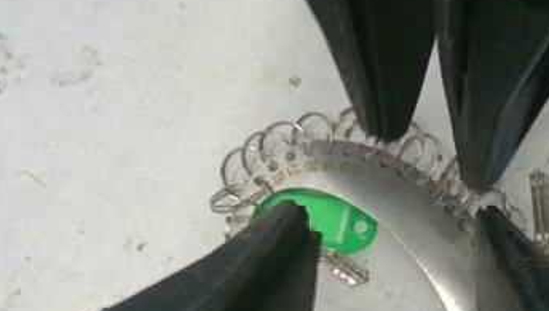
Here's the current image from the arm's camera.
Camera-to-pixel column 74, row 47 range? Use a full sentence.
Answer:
In camera coordinates, pixel column 74, row 47 has a depth of 0.361 m.
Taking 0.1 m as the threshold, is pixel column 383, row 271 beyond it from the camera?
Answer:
Yes.
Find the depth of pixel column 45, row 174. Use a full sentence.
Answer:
The estimated depth of pixel column 45, row 174 from the camera is 0.333 m.
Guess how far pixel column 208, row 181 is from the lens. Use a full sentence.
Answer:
The camera is separated from pixel column 208, row 181 by 0.302 m.
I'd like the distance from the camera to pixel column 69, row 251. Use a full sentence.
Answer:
The distance between the camera and pixel column 69, row 251 comes out to 0.311 m.
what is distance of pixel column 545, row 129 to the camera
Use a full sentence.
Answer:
The z-distance from the camera to pixel column 545, row 129 is 0.258 m.
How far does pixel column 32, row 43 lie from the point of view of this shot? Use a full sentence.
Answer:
The distance from the camera to pixel column 32, row 43 is 0.371 m.
